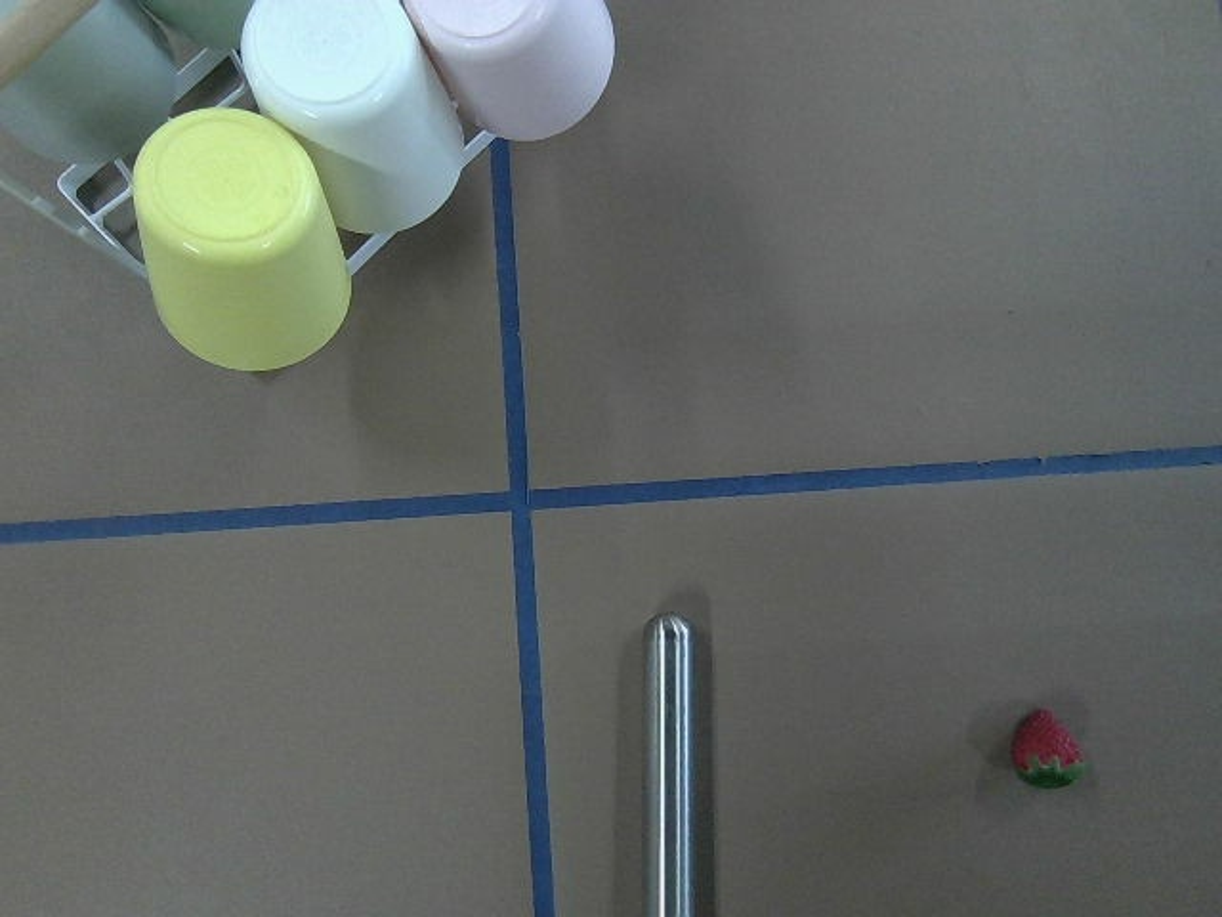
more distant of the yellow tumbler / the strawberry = the strawberry
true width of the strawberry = 31 mm
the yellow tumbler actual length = 98 mm
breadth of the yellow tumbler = 63 mm
